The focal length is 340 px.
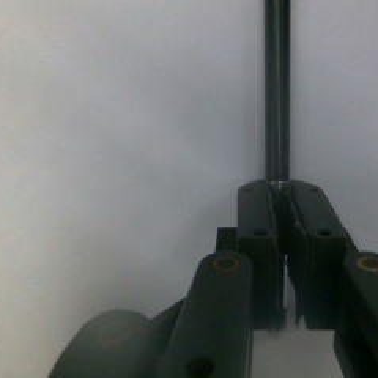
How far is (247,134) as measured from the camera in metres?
0.10

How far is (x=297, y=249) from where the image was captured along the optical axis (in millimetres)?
75

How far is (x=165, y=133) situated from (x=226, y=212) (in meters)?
0.03

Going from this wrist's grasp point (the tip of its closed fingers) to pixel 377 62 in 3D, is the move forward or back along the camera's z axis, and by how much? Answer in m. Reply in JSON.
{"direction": "back", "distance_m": 0.019}

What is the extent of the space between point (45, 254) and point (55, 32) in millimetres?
71

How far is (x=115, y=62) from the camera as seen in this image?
0.351ft

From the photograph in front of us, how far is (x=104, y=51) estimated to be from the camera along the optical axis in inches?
4.21

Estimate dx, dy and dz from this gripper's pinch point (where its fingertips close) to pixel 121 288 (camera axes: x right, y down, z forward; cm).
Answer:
(-5.0, 2.8, 1.2)

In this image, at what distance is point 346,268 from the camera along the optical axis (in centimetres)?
6.2

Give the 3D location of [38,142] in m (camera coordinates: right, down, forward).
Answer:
(-0.047, -0.015, 0.117)

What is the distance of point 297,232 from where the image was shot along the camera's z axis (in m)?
0.07

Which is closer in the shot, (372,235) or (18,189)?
(372,235)

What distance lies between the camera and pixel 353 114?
0.310 ft

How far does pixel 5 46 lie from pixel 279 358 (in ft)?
0.43

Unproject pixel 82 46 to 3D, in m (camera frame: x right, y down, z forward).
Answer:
(-0.031, -0.042, 0.108)

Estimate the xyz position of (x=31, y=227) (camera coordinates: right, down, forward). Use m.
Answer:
(-0.052, 0.013, 0.124)

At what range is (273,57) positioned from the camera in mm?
91

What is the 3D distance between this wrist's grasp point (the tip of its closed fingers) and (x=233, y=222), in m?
0.01

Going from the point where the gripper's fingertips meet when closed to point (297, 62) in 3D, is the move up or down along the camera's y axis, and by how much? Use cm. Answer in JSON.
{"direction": "up", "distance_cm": 4.3}

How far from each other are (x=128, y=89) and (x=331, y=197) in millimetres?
70

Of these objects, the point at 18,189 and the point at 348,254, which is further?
the point at 18,189

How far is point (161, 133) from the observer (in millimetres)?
108

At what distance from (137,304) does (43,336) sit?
38 millimetres

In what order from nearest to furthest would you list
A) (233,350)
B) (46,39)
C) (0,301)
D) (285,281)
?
(233,350), (285,281), (46,39), (0,301)

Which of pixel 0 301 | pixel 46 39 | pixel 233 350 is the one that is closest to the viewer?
pixel 233 350

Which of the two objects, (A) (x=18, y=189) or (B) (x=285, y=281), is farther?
(A) (x=18, y=189)

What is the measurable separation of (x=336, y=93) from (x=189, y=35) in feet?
0.15
